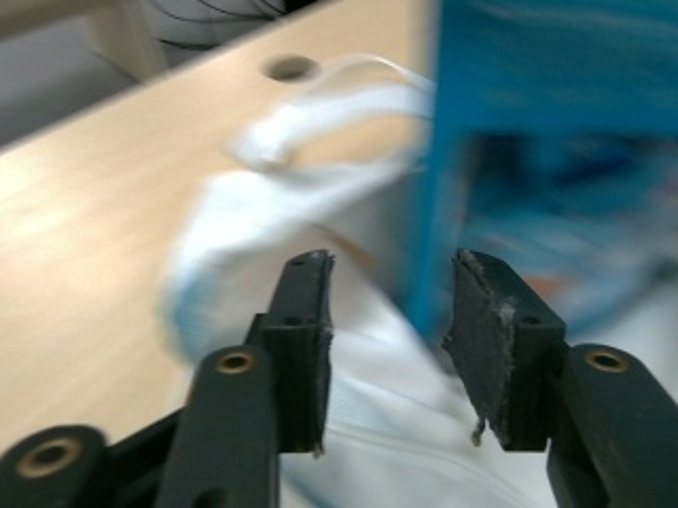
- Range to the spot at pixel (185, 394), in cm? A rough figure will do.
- 23 centimetres
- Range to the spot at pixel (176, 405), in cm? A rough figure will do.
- 23 centimetres
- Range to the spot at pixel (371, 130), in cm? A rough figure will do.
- 37 centimetres
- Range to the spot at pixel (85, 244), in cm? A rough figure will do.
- 30 centimetres
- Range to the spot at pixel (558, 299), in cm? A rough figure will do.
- 20 centimetres
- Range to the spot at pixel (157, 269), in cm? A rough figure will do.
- 28 centimetres
